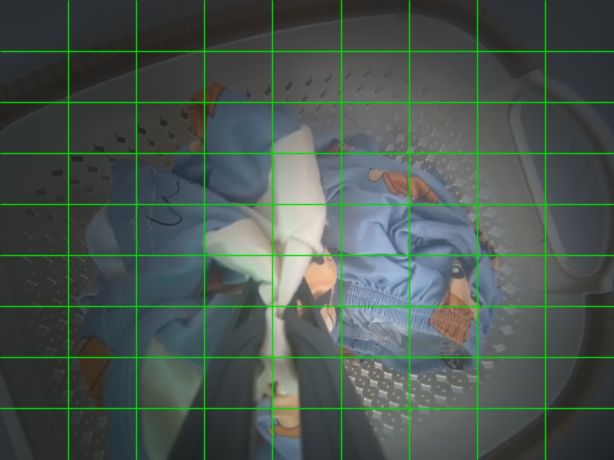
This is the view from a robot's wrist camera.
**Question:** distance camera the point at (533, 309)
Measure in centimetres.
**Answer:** 20.9 cm.

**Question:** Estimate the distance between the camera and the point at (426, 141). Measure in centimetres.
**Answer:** 22.3 cm.

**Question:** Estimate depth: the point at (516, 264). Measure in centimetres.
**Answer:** 21.4 cm.

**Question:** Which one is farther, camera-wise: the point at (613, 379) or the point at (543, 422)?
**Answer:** The point at (613, 379).

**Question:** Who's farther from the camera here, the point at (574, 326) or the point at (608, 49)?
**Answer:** The point at (608, 49).

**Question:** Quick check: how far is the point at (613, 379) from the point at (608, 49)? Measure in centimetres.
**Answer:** 30.6 cm.

